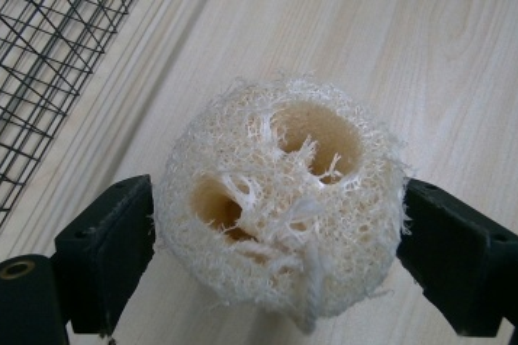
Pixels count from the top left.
Q1. Looking at the pale loofah sponge at 279,213, how wide is it?
A1. 6.1 centimeters

Q2. Camera distance of the pale loofah sponge at 279,213?
A2. 7.3 centimeters

